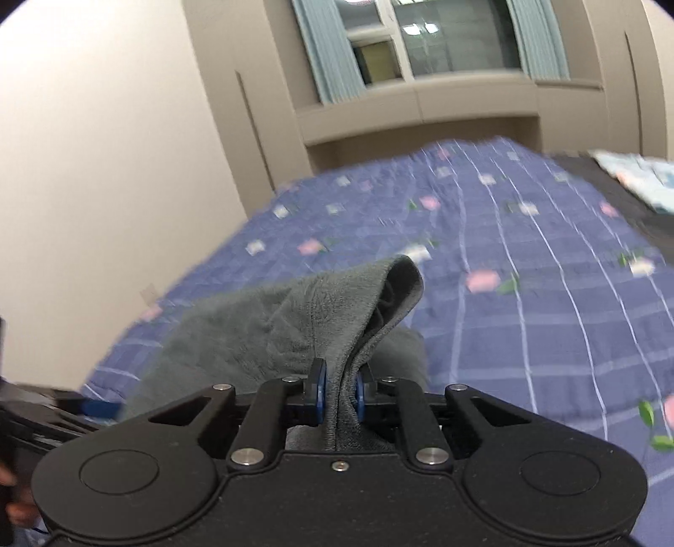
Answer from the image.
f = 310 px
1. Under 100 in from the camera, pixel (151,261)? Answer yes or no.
yes
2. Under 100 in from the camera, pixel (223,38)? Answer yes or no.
yes
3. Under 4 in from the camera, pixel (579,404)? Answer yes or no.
no
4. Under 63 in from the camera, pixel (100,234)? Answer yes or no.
yes
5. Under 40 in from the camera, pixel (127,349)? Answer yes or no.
yes
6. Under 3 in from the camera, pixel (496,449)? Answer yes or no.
yes
